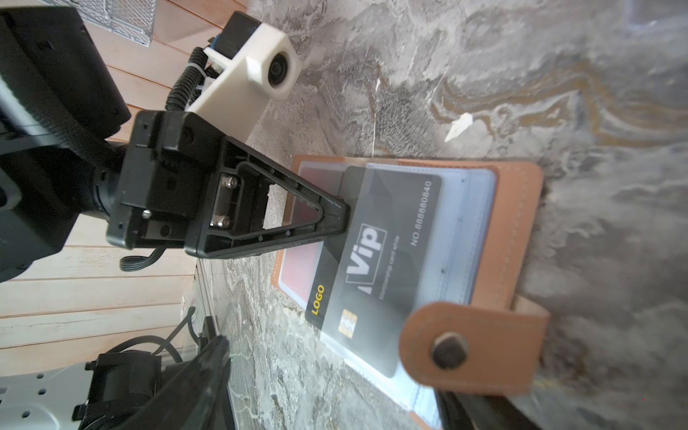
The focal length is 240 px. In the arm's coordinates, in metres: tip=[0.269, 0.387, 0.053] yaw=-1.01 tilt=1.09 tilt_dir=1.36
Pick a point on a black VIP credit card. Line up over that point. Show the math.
Black VIP credit card: at (364, 290)
Going straight down, the gripper lands at: (383, 336)
Gap right in the picture ≈ -0.011 m
Gap up in the picture ≈ 0.019 m
Picture right, in the arm's axes = (cos(yaw), sin(yaw)) = (cos(-1.01), sin(-1.01)) = (0.532, -0.847)
Picture up, in the arm's axes = (-sin(yaw), cos(yaw)) = (0.847, 0.532)
Move = gap right × picture right + gap up × picture up = -0.011 × (0.532, -0.847) + 0.019 × (0.847, 0.532) = (0.010, 0.019) m
Goal = tip + move = (0.269, 0.387) + (0.010, 0.019) = (0.279, 0.406) m
Distance to move = √(0.010² + 0.019²) = 0.021 m
Lined up before moving (within 0.02 m)? 0.021 ≥ 0.02, so no
